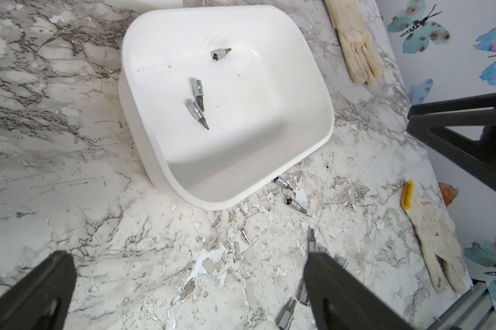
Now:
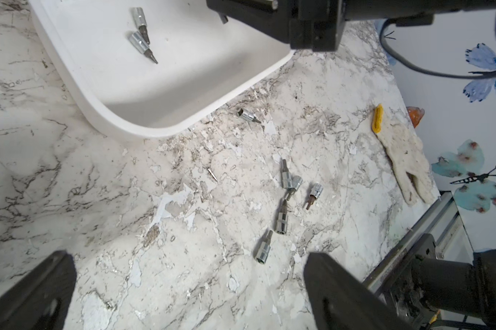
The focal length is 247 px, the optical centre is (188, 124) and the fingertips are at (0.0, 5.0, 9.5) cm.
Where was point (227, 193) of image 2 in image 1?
[257, 256]
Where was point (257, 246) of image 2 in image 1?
[280, 313]
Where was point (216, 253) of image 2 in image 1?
[242, 315]
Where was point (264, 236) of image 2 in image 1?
[287, 305]
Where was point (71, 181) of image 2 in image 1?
[129, 229]
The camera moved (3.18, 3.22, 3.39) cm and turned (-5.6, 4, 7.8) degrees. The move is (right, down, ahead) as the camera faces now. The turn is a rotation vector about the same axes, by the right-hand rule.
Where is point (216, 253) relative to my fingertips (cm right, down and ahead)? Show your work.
In image 1: (242, 315)
Lens distortion: small, but non-square pixels can throw off triangulation
Depth ≈ 23.1 cm
Right of the camera ≈ 2.7 cm
Down from the camera ≈ 11.3 cm
From the fingertips = (right, down, depth) − fingertips = (2.7, 11.3, 23.1) − (0.0, 5.0, 9.5) = (2.7, 6.3, 13.6) cm
Between the fingers? no
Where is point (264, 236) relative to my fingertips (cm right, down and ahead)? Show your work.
In image 1: (287, 305)
Lens distortion: small
Without the rotation = (287, 305) rotated by (5.6, -4, -7.8) degrees = (282, 254)
Disparity in x = 282 − 264 = 18 px
Pixels from centre = 282 − 188 = 94 px
Depth = (focal length × move right − pixels from centre × move ahead) / disparity = (247 × 3.18 − 94 × 3.39) / 18 = (785.46 − 318.66) / 18 = 466.8 / 18 = 25.9 cm
Right of the camera ≈ 8.0 cm
Down from the camera ≈ 11.1 cm
From the fingertips = (right, down, depth) − fingertips = (8.0, 11.1, 25.9) − (0.0, 5.0, 9.5) = (8.0, 6.1, 16.4) cm
Between the fingers? no
